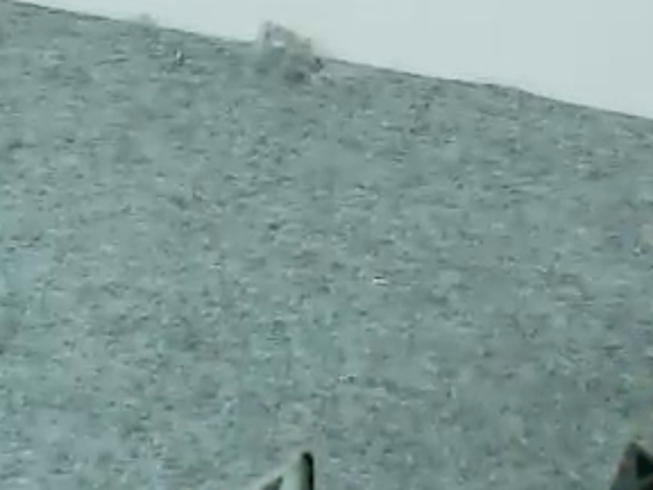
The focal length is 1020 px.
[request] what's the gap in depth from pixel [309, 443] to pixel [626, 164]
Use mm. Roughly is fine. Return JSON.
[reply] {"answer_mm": 132}
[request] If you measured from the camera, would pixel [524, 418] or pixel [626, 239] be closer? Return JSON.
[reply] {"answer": "pixel [524, 418]"}
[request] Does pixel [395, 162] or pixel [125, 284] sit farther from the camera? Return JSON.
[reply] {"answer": "pixel [395, 162]"}
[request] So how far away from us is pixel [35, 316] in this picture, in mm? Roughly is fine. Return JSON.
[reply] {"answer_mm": 372}
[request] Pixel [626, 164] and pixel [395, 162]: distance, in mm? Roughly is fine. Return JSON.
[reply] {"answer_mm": 104}
